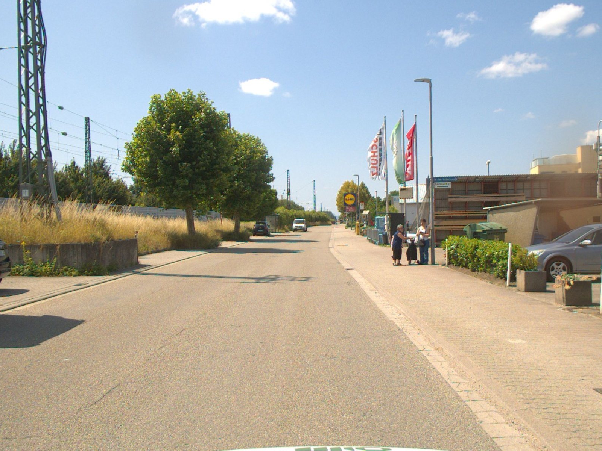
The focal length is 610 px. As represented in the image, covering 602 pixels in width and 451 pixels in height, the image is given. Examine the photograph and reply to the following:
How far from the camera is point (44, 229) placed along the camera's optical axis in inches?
728

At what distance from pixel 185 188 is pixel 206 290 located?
2219cm

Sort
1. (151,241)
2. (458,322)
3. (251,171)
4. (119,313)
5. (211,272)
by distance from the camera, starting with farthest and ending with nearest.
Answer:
(251,171), (151,241), (211,272), (119,313), (458,322)

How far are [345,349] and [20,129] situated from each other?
16575mm

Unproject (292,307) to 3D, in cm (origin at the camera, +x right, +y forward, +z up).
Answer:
(-16, 1131, -146)

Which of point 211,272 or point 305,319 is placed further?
point 211,272

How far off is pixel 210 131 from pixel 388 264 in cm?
1742

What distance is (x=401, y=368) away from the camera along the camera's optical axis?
21.2 feet

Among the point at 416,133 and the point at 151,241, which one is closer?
the point at 151,241

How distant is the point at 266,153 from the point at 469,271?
127ft

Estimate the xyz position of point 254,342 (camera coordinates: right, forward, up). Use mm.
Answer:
(-603, 7978, -1456)

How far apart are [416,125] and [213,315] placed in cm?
3165

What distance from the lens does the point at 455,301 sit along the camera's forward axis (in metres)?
11.5

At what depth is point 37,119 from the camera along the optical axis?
2007 cm

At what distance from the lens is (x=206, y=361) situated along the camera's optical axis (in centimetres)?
689

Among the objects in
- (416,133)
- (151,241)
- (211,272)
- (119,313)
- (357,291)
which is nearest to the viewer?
(119,313)

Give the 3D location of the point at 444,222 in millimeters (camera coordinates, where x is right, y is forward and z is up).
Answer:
(12738, 53809, 257)

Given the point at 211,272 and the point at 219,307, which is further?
the point at 211,272

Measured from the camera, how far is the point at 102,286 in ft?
50.0

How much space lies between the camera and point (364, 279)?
17.2m

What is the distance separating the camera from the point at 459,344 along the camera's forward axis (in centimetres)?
754

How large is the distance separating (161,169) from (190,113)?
3717 millimetres

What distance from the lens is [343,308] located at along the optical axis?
1124 cm
